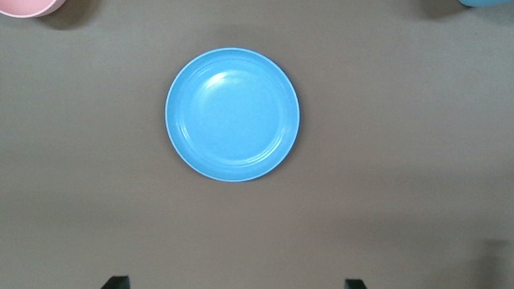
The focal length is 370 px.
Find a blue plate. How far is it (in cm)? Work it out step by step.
Position in the image: (231, 102)
Endpoints: (165, 114), (299, 114)
Size in the image = 299 - 165 = 134 px
Real size ~ 19.9 cm
Depth = focal length * real size / size in the image = 370 * 19.9 / 134 = 54.9 cm
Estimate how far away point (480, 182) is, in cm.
56.6
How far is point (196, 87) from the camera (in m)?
0.54
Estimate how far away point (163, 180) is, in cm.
58.4
